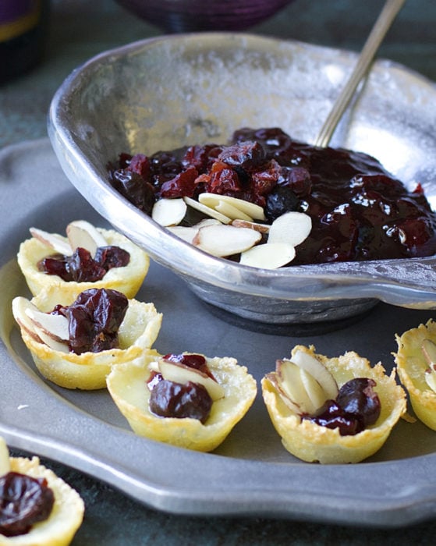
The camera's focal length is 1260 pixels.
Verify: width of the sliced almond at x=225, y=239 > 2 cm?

nope

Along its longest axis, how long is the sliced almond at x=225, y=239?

roughly 2.2 cm

